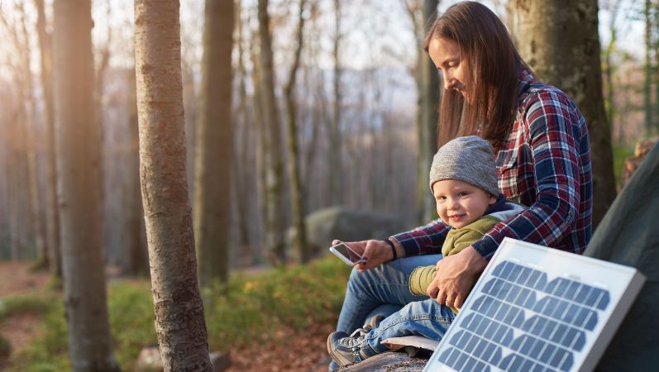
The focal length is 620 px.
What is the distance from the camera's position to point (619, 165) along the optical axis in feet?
19.3

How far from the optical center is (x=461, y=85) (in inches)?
106

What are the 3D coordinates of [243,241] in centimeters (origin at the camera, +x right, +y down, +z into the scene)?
(-328, 213, 2364)

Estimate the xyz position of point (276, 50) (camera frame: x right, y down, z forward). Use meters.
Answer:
(-1.99, -5.13, 23.38)

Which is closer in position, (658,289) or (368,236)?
(658,289)

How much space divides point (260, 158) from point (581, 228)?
13.3m

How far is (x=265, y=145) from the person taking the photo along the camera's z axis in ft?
48.6

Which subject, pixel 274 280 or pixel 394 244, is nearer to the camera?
pixel 394 244

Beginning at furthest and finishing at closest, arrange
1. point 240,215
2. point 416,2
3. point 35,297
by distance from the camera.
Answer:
point 240,215 → point 416,2 → point 35,297

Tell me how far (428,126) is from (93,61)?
407 centimetres

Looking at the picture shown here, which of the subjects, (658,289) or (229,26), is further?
(229,26)

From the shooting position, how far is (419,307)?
244 centimetres

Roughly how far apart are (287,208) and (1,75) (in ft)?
61.2

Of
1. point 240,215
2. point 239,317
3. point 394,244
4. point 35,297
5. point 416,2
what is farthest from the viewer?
point 240,215

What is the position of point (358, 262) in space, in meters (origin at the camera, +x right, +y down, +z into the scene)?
(0.13, 0.35, 2.80)

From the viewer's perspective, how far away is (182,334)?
2.62 m

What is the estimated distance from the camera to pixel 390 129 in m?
45.1

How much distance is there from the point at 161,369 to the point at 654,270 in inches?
212

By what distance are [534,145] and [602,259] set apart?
1.81 feet

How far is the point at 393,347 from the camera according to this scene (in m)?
2.55

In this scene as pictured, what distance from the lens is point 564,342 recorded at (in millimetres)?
1696

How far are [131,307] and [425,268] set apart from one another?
7496 mm

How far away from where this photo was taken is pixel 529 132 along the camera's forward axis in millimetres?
2439
